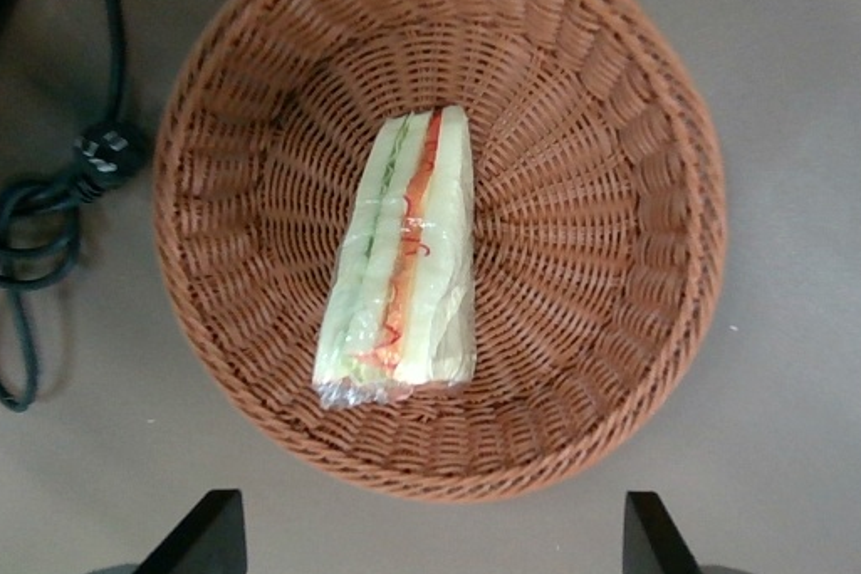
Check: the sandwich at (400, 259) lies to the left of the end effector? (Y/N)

Y

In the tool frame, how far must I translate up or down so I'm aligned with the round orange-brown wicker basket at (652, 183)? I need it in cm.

7.8 cm up

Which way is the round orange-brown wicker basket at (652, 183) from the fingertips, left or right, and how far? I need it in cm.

9.6 cm right

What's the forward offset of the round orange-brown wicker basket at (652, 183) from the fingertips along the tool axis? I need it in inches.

7.1 in

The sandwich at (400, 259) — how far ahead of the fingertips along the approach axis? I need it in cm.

13.3 cm

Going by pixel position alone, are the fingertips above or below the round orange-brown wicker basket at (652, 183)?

below

